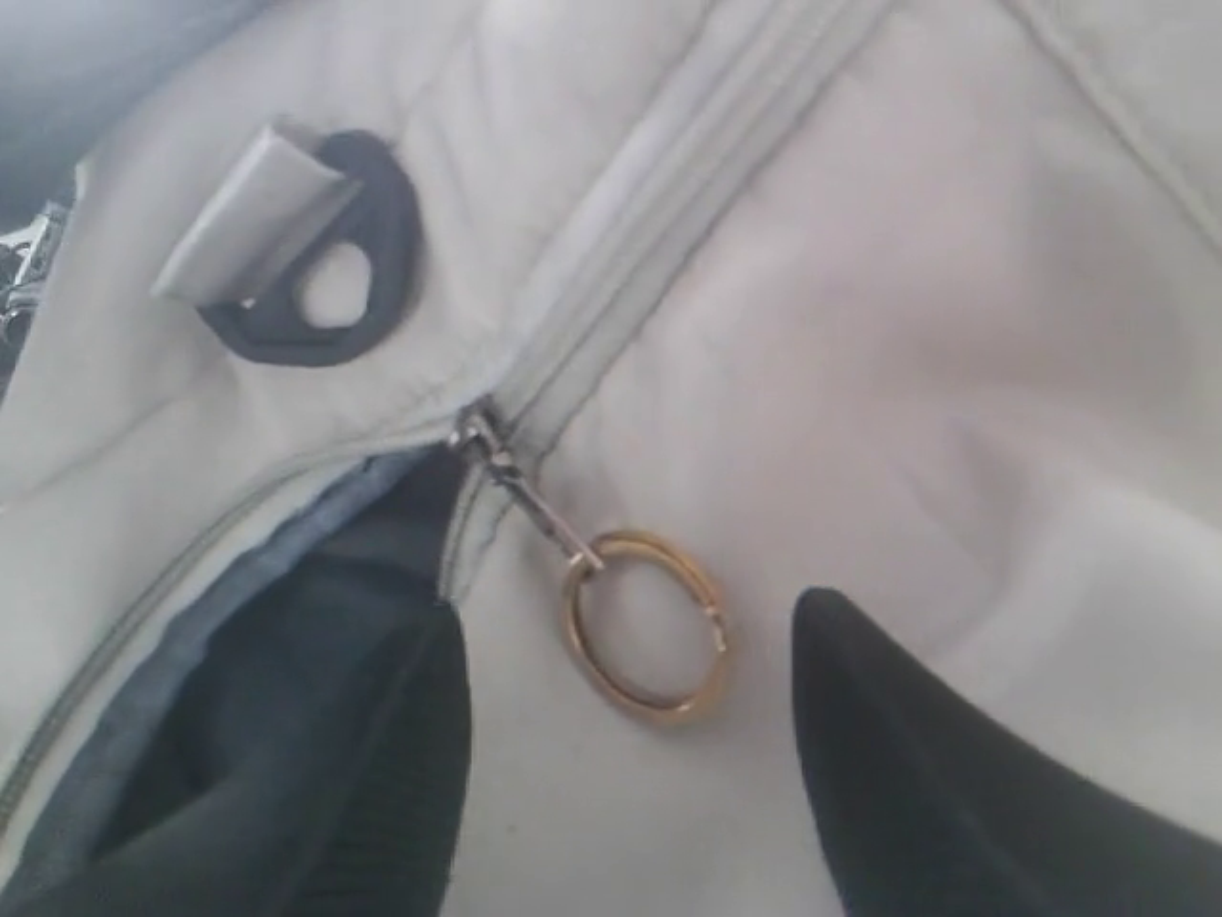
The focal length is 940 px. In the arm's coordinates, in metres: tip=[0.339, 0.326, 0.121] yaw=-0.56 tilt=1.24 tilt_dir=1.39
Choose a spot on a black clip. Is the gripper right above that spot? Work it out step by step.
Black clip: pixel (327, 277)
Where the gripper would land: (784, 755)
Gap right in the image ≈ -0.030 m
Gap up in the image ≈ 0.071 m
Image right, in the arm's axes = (cos(yaw), sin(yaw)) = (cos(-0.56), sin(-0.56)) = (0.847, -0.531)
Image up, in the arm's axes = (-sin(yaw), cos(yaw)) = (0.531, 0.847)
Move = gap right * image right + gap up * image up = -0.030 * (0.847, -0.531) + 0.071 * (0.531, 0.847) = (0.012, 0.076) m
New position = tip + move = (0.339, 0.326) + (0.012, 0.076) = (0.351, 0.402) m
Distance to move = sqrt(0.012^2 + 0.076^2) = 0.077 m
Lined up (within 0.02 m)? 0.077 >= 0.02, so no
